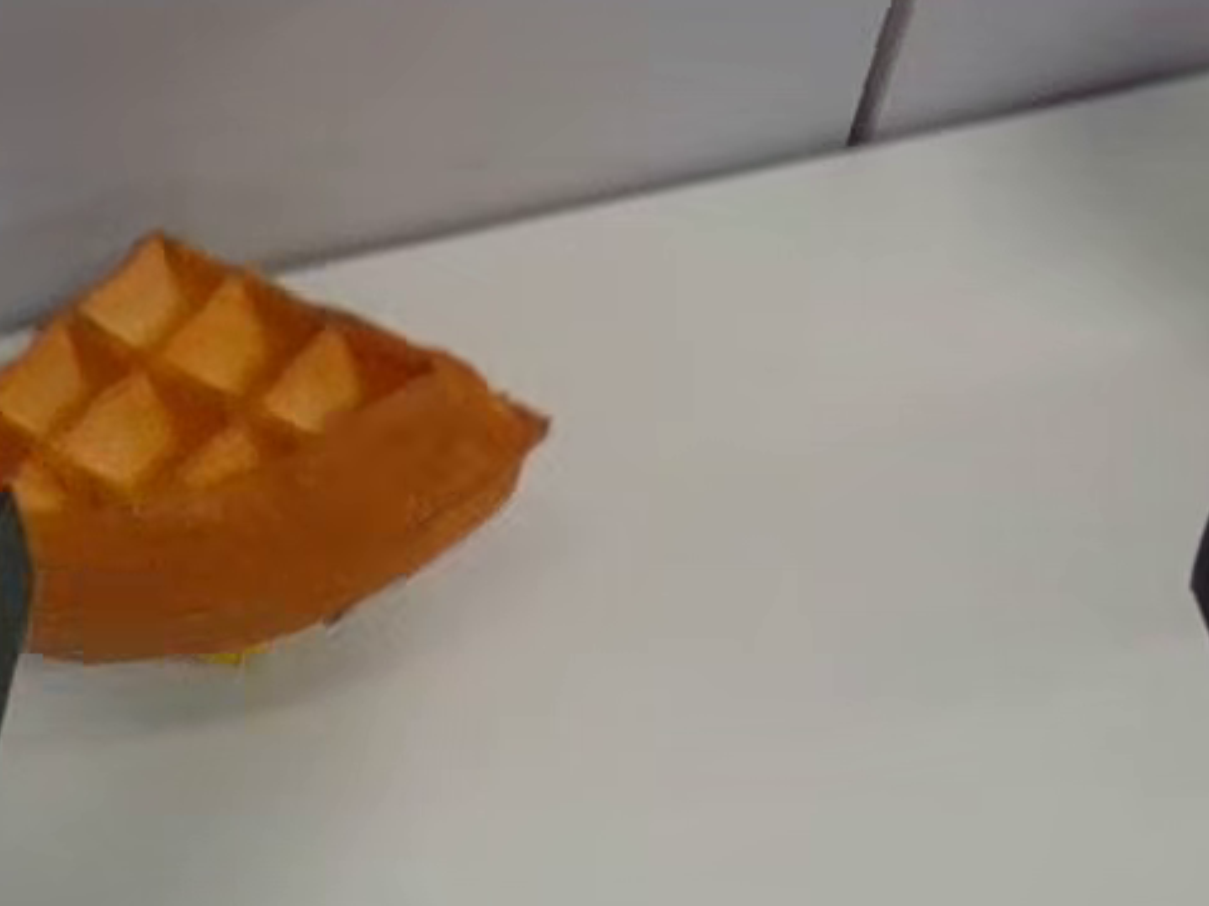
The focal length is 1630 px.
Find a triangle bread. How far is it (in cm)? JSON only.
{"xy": [210, 453], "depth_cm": 26.1}
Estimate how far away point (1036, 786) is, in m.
0.298
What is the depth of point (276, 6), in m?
0.269
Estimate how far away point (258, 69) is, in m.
0.283
